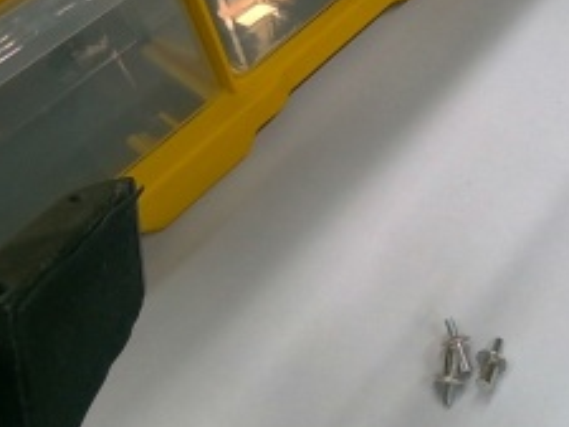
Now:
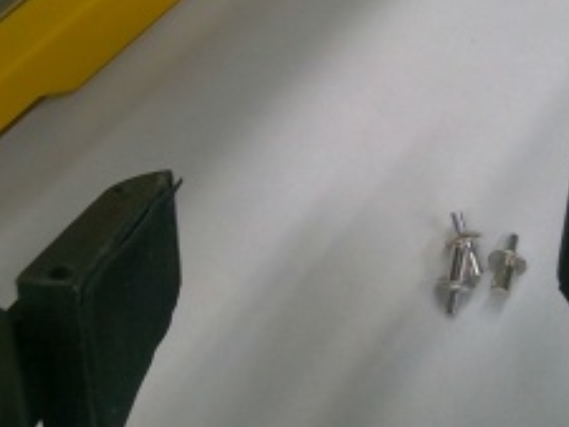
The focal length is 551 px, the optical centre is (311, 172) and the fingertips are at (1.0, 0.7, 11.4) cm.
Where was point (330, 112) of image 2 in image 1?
[351, 241]
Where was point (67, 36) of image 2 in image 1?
[161, 188]
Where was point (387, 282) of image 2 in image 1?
[393, 377]
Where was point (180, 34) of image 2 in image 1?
[243, 183]
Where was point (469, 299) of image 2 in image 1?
[462, 392]
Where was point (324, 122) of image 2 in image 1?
[347, 249]
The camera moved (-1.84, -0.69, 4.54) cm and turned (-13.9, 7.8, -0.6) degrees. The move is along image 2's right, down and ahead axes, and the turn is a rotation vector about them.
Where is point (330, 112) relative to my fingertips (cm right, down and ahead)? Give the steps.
In image 1: (351, 241)
Lens distortion: small
With the camera's turn undone = (351, 241) rotated by (13.9, -7.8, 0.6) degrees = (275, 106)
Shift in x = 275 − 330 = -55 px
Pixels from centre = 275 − 311 = -36 px
Depth = (focal length × move right − pixels from centre × move ahead) / shift = (551 × (-1.84) − (-36) × 4.54) / (-55) = (-1013.84 − (-163.44)) / (-55) = -850.4 / (-55) = 15.5 cm
Right of the camera = (x − centre x) × depth / focal length = (330 − 311) × 15.5 / 551 = 0.5 cm
Down from the camera = (y − centre y) × depth / focal length = (112 − 172) × 15.5 / 551 = -1.7 cm
Offset = (right, down, depth) − fingertips = (0.5, -1.7, 15.5) − (1.0, 0.7, 11.4) = (-0.5, -2.4, 4.1) cm
Is that point where the fingertips would close? no
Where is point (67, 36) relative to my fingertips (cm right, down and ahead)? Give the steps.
In image 1: (161, 188)
Lens distortion: small, but the shift is too small to rely on once the turn is undone
Depth by eye ≈ 15.2 cm
Right of the camera = (x − centre x) × depth / focal length = (67 − 311) × 15.2 / 551 = -6.7 cm
Down from the camera = (y − centre y) × depth / focal length = (36 − 172) × 15.2 / 551 = -3.8 cm
Offset = (right, down, depth) − fingertips = (-6.7, -3.8, 15.2) − (1.0, 0.7, 11.4) = (-7.7, -4.5, 3.8) cm
Is that point where the fingertips would close? no
